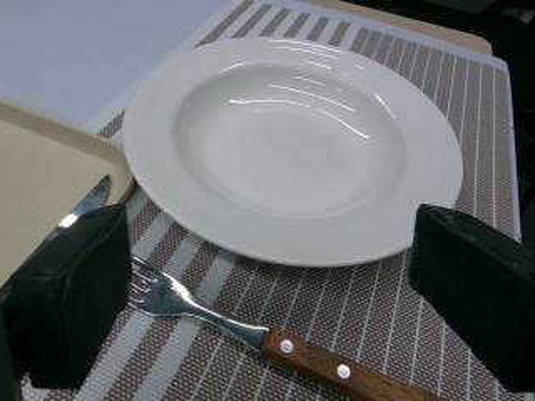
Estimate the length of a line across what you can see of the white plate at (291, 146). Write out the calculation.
Actual size ~ 20.0 cm
Opposite edges: (125, 114), (459, 191)
Apparent size = sqrt((459 - 125)**2 + (191 - 114)**2) = 343 px
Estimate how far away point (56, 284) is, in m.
0.06
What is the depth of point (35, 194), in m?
0.22
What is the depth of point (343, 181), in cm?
23.5
